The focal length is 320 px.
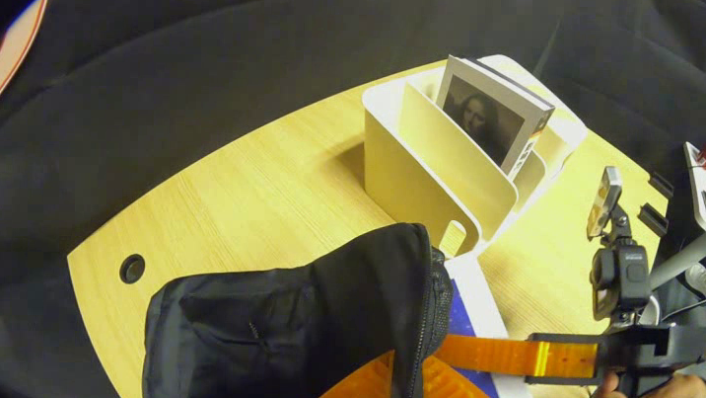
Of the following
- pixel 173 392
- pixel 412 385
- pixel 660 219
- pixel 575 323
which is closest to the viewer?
pixel 412 385

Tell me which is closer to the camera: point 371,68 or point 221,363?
point 221,363

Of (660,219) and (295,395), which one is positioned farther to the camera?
(660,219)

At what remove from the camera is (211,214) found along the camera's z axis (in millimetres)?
508

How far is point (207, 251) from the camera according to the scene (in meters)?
0.464

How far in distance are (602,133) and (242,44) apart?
53.46 inches

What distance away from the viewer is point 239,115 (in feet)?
1.844

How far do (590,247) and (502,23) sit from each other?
2.483 feet

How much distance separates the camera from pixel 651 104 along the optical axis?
744mm

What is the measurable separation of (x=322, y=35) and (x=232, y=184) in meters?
0.346

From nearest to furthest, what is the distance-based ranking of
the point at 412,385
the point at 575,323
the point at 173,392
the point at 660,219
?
1. the point at 412,385
2. the point at 173,392
3. the point at 575,323
4. the point at 660,219

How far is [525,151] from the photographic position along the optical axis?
367 mm

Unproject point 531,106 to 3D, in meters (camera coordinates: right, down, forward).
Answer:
(0.206, -0.133, 0.318)

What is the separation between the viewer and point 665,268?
2.421 ft

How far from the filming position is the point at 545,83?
1083mm

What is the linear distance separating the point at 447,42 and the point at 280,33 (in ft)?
1.551

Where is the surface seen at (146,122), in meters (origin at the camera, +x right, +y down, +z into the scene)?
(-0.339, -0.148, 0.419)

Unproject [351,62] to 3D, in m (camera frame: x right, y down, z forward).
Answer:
(-0.014, -0.332, 0.621)

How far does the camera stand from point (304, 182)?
1.798ft

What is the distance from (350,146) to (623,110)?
1.136 meters

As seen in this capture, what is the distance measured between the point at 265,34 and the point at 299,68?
0.129 m

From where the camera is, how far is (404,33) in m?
0.615
